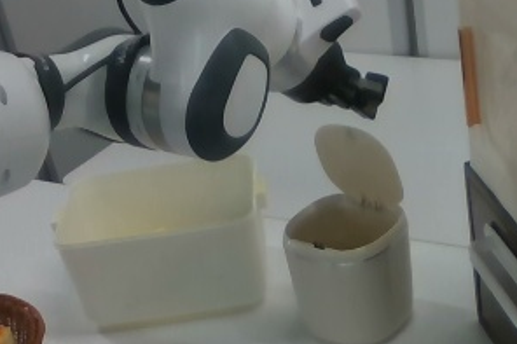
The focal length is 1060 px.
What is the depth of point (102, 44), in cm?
92.5
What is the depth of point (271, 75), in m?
0.968
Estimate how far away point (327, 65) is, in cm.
101.5
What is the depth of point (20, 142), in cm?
70.3
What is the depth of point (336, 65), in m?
1.026
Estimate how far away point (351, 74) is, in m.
1.056
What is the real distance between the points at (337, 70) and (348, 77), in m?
0.020
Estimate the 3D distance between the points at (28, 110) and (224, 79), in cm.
20.4
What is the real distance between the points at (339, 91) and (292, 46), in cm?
13.0
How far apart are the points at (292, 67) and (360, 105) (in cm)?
16.4
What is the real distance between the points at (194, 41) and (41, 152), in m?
0.191
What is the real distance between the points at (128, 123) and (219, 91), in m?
0.093
